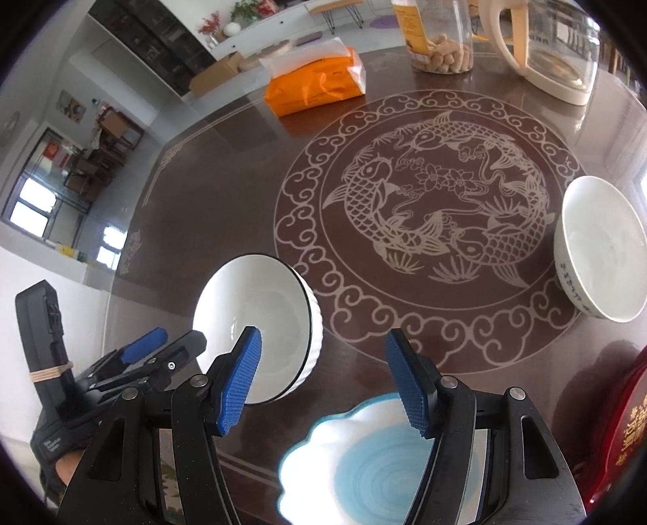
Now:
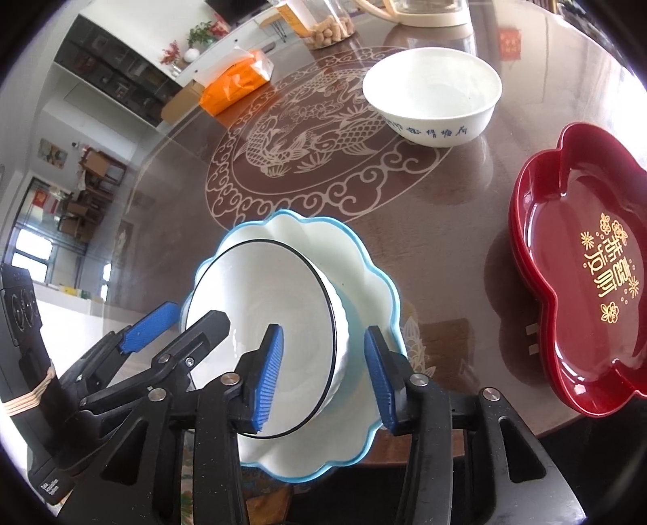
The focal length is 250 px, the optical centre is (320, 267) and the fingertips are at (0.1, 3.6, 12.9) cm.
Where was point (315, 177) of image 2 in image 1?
[458, 297]
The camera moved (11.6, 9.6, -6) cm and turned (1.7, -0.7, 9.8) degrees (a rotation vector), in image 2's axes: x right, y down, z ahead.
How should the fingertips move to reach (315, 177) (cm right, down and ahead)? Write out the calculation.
In image 1: (458, 297)
Lens distortion: too large to triangulate
Depth by eye ≈ 22.8 cm
Right of the camera ≈ -0.4 cm
Down from the camera ≈ -8.5 cm
Offset = (right, down, depth) - fingertips = (-0.4, -8.5, 22.8) - (0.1, 3.6, 12.9) = (-0.5, -12.1, 9.9) cm
Would the fingertips close on that exact spot? no
